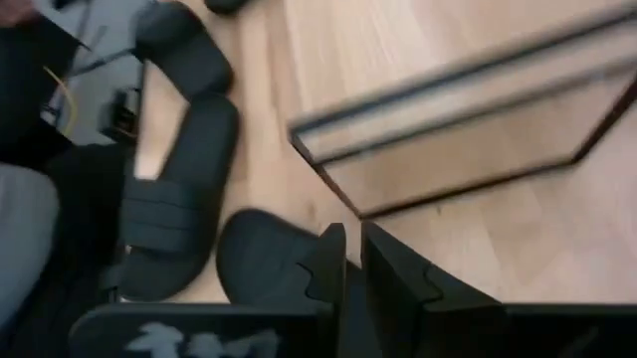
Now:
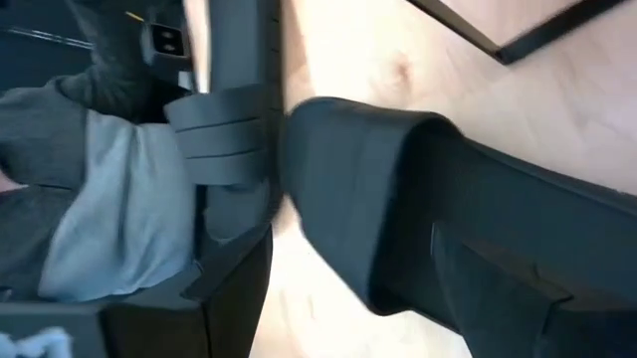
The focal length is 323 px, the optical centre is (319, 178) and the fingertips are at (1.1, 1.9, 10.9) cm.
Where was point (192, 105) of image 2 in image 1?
[157, 187]
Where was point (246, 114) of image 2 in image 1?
[197, 205]
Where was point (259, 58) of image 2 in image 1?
[216, 171]
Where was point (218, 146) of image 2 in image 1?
[169, 221]
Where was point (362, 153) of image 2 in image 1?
[289, 251]
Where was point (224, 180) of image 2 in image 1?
[171, 247]
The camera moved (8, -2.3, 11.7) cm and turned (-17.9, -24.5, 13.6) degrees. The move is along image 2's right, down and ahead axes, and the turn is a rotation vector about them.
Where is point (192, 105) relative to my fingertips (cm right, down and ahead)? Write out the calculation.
Same point in image 1: (157, 187)
Lens distortion: small
With the camera's turn undone = (157, 187) rotated by (17.9, 24.5, -13.6) degrees = (299, 107)
Disparity in x = 299 - 192 = 107 px
Pixels from centre = 299 - 319 = -20 px
Depth = (focal length * move right - pixels from centre * move ahead) / disparity = (323 * 8 - (-20) * 11.7) / 107 = (2584 - (-234)) / 107 = 2818 / 107 = 26.3 cm
Right of the camera = (x - centre x) * depth / focal length = (192 - 319) * 26.3 / 323 = -10.3 cm
Down from the camera = (y - centre y) * depth / focal length = (105 - 178) * 26.3 / 323 = -5.9 cm
Offset = (right, down, depth) - fingertips = (-10.3, -5.9, 26.3) - (1.1, 1.9, 10.9) = (-11.4, -7.8, 15.4) cm
Between the fingers? no
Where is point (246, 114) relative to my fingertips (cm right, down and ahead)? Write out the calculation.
Same point in image 1: (197, 205)
Lens distortion: small
With the camera's turn undone = (197, 205) rotated by (17.9, 24.5, -13.6) degrees = (337, 114)
Disparity in x = 337 - 246 = 91 px
Pixels from centre = 337 - 319 = 18 px
Depth = (focal length * move right - pixels from centre * move ahead) / disparity = (323 * 8 - 18 * 11.7) / 91 = (2584 - 210.6) / 91 = 2373.4 / 91 = 26.1 cm
Right of the camera = (x - centre x) * depth / focal length = (246 - 319) * 26.1 / 323 = -5.9 cm
Down from the camera = (y - centre y) * depth / focal length = (114 - 178) * 26.1 / 323 = -5.2 cm
Offset = (right, down, depth) - fingertips = (-5.9, -5.2, 26.1) - (1.1, 1.9, 10.9) = (-7.0, -7.1, 15.2) cm
Between the fingers? no
